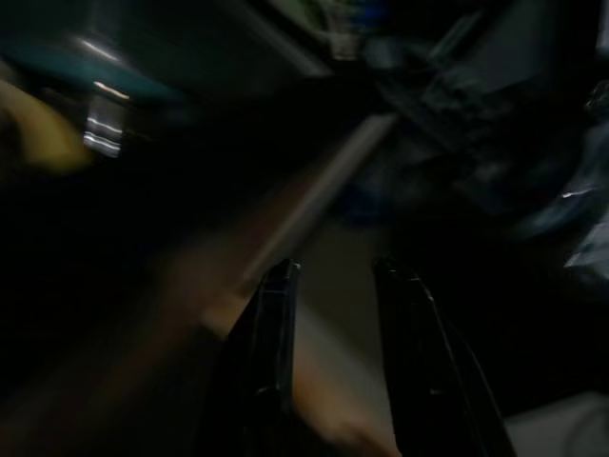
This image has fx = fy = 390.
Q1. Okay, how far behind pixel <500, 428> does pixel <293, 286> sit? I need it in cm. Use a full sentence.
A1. The offset in depth of pixel <293, 286> relative to pixel <500, 428> is 3.2 cm.

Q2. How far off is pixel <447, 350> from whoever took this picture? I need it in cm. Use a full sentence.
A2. In this image, the depth of pixel <447, 350> is roughly 7.5 cm.

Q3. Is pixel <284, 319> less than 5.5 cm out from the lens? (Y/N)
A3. N

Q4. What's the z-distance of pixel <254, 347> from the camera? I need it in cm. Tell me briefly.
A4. Measured from the camera, pixel <254, 347> is 7.8 cm away.

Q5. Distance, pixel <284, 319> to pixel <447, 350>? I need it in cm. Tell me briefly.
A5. Going straight from pixel <284, 319> to pixel <447, 350> covers 3.4 cm.

